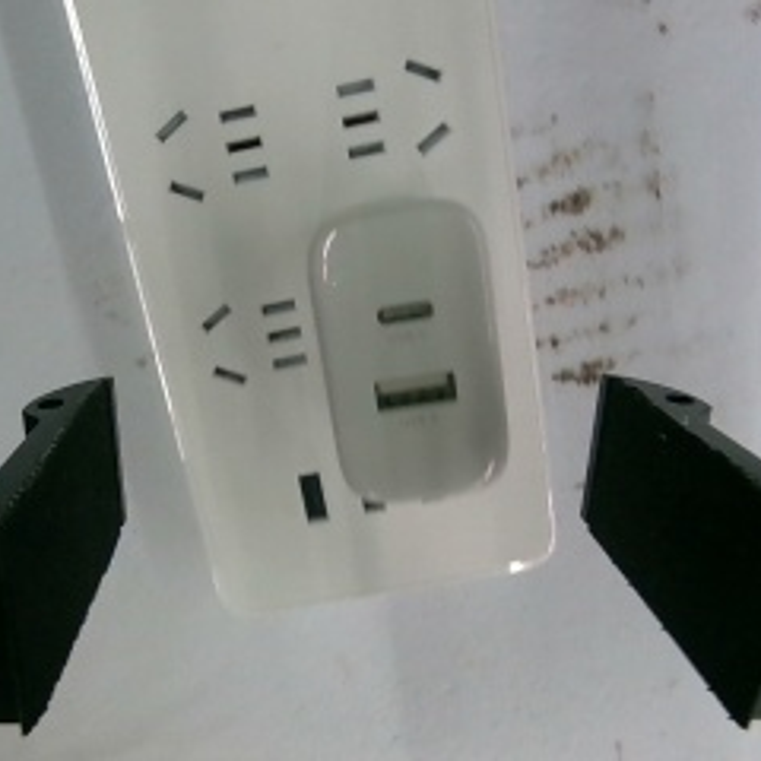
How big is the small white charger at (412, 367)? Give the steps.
Physical span: about 7.0 cm
Opposite edges: (387, 203), (432, 498)
Span in the image = sqrt((432 - 387)^2 + (498 - 203)^2) = 298 px
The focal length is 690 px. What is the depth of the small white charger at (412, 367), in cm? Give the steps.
Distance = focal length * physical span / span in the image = 690 * 7.0 / 298 = 16.2 cm
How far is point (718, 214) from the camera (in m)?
0.175
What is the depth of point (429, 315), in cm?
15.4
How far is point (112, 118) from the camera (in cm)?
14.6
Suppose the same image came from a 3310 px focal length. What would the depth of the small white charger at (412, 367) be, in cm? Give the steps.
Distance = focal length * physical span / span in the image = 3310 * 7.0 / 298 = 77.8 cm
